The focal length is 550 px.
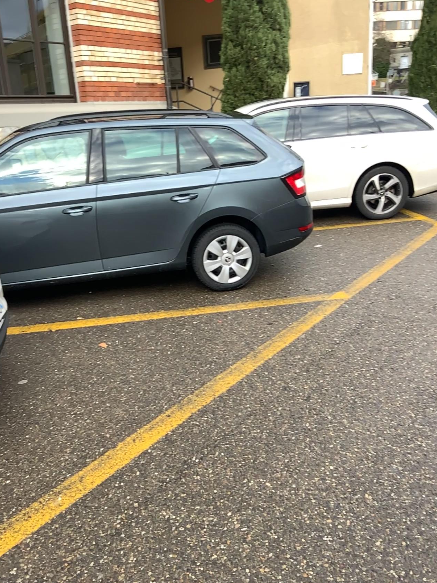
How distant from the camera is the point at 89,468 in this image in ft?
8.26

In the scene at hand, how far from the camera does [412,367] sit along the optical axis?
10.8 feet

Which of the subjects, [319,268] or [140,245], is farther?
[319,268]

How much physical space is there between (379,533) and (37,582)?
4.09 feet

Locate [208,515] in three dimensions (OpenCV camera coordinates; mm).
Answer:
(-41, 893, 2200)

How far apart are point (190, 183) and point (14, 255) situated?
1.49 meters

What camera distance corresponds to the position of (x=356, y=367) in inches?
131

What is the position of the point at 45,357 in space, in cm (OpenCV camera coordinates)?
(-115, 43, 366)

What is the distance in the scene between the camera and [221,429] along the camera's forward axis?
109 inches

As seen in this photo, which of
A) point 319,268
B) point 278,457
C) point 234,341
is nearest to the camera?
point 278,457

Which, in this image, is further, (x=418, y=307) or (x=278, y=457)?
(x=418, y=307)

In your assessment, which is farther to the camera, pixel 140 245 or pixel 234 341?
pixel 140 245

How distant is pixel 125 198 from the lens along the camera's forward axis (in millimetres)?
4354

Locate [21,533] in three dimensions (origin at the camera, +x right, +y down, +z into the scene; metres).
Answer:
(-0.76, 0.94, 2.15)

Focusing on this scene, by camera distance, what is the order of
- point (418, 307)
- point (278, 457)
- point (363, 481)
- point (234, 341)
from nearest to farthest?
point (363, 481) → point (278, 457) → point (234, 341) → point (418, 307)

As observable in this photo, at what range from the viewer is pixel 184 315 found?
13.8 ft

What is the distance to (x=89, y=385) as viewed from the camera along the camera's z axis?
10.7 ft

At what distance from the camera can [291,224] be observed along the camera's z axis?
15.8ft

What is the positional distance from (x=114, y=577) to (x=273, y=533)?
1.96 feet

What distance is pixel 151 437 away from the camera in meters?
2.69

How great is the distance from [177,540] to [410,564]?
842 millimetres

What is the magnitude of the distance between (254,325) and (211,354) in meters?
0.53

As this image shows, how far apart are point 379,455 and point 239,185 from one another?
263 centimetres
